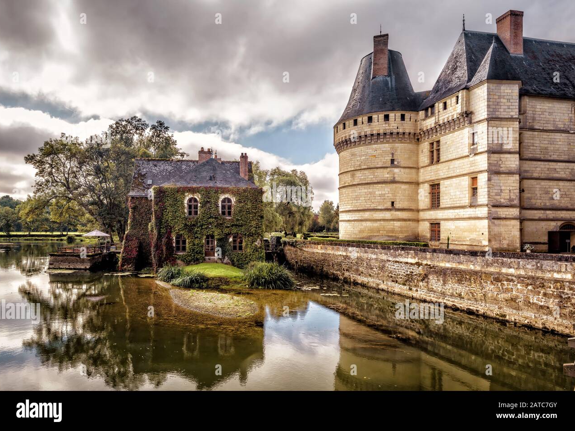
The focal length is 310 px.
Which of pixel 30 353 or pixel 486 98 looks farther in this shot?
pixel 486 98

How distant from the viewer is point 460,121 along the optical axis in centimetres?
1988

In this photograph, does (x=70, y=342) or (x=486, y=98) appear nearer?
(x=70, y=342)

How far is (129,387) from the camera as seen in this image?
287 inches

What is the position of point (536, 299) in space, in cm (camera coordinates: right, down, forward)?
(912, 307, 1155)

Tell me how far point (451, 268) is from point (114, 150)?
32.9 metres

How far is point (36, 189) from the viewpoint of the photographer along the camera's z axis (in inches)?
1241

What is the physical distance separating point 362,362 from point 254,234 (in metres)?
15.9

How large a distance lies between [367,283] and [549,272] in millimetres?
10129

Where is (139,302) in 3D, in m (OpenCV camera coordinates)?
(-6.98, 4.13, 14.83)

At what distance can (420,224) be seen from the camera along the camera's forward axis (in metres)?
24.0

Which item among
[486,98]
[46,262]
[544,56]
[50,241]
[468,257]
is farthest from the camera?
[50,241]

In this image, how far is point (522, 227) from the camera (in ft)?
63.3

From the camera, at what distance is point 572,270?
1072cm

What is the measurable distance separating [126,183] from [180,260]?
15.7 meters

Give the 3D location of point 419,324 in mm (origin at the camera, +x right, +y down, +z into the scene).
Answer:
(5422, 4511, 12976)

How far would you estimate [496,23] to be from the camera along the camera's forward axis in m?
22.2

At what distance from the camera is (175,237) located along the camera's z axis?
2346cm

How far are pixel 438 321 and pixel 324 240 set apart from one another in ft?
44.1

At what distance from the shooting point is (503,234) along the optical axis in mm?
18163

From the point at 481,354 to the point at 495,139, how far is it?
1324 cm
